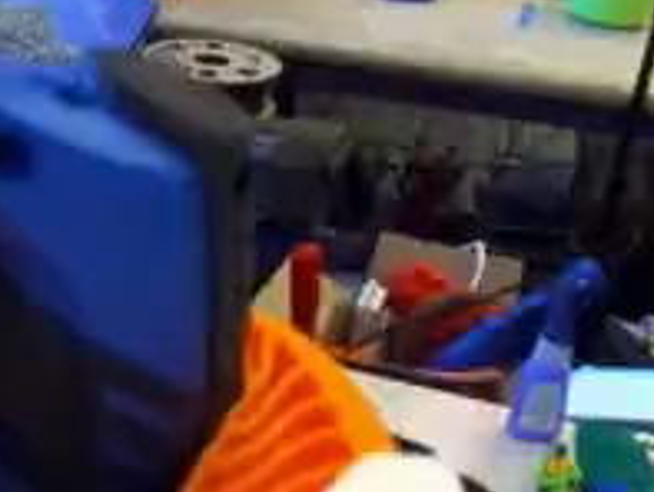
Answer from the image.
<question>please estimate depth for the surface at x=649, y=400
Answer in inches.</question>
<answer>36 in</answer>
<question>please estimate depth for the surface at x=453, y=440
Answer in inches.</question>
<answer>33 in</answer>
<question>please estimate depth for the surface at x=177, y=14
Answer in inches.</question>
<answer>83 in</answer>
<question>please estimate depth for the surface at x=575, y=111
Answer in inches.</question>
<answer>78 in</answer>
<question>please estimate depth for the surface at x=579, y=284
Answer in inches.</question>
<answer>40 in</answer>
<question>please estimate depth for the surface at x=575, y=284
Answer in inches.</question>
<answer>40 in</answer>
